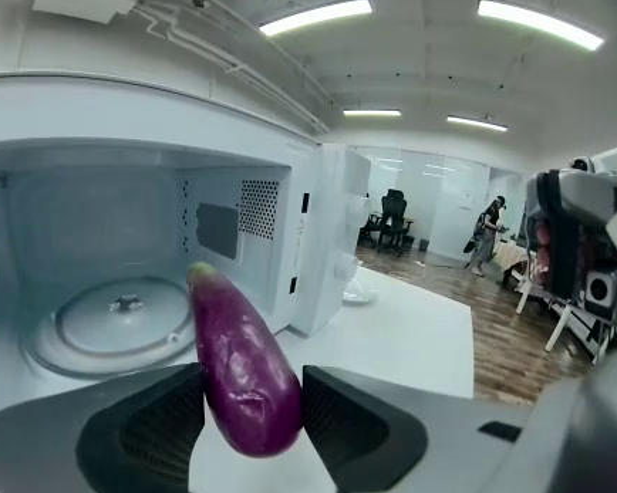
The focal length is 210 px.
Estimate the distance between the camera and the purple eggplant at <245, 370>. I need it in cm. 7.7
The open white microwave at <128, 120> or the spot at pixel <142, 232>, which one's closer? open white microwave at <128, 120>
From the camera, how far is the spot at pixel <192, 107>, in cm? 10.9
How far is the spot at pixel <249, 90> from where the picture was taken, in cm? 330.4
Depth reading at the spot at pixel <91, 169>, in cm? 21.0
